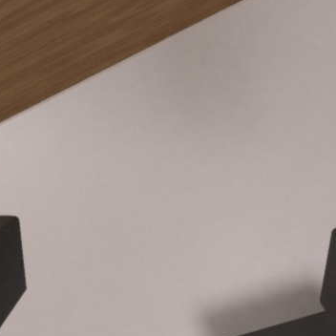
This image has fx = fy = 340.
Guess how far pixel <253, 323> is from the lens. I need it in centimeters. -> 17.3 cm
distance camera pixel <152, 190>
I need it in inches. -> 6.8 in
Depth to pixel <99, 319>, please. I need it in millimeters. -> 182 mm
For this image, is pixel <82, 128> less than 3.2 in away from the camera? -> No
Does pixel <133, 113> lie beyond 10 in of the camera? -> No
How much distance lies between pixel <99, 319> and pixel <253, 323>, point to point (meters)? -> 0.080 m
